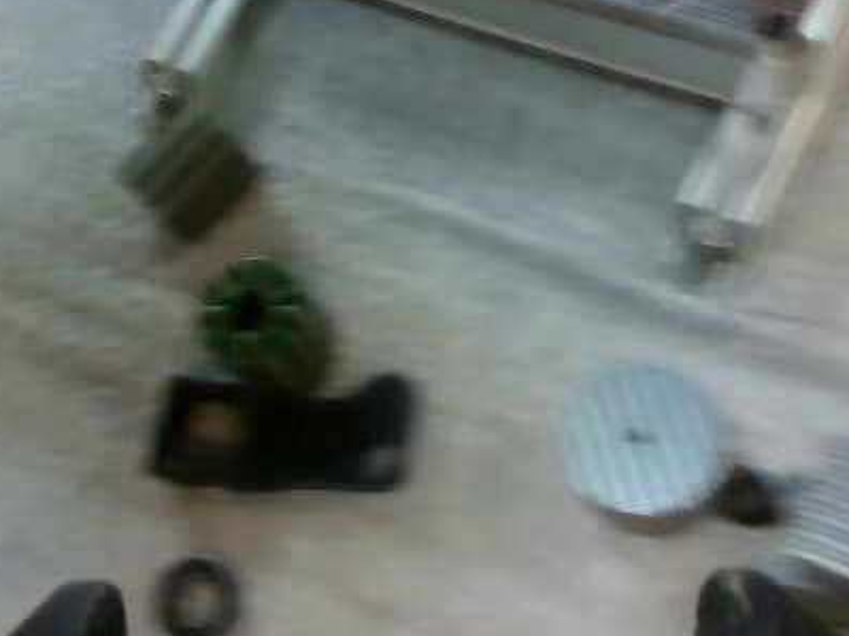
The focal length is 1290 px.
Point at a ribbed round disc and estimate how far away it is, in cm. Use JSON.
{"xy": [645, 449], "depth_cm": 39.7}
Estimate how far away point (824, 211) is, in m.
0.440
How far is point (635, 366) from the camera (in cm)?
41.1
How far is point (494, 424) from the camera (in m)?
0.445
